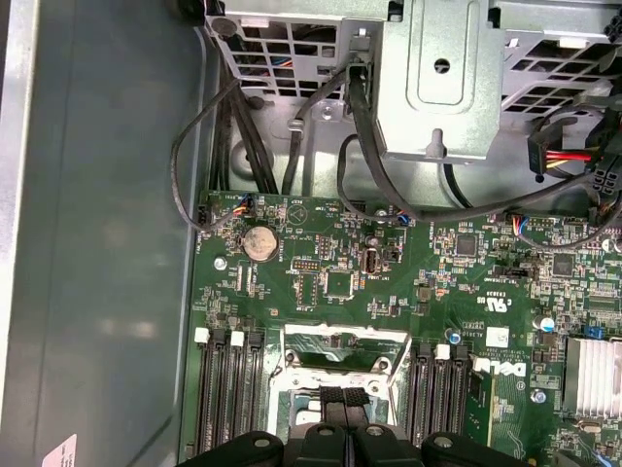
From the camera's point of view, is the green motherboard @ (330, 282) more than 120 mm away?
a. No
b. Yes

b

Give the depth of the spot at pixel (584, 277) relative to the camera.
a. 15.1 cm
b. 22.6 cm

b

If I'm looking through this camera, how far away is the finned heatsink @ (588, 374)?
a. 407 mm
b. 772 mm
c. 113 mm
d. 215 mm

d

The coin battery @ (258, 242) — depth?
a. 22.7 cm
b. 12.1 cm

a

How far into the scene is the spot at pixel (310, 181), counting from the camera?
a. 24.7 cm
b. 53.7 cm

a

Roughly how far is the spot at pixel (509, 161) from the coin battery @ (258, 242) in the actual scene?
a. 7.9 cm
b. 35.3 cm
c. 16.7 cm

c

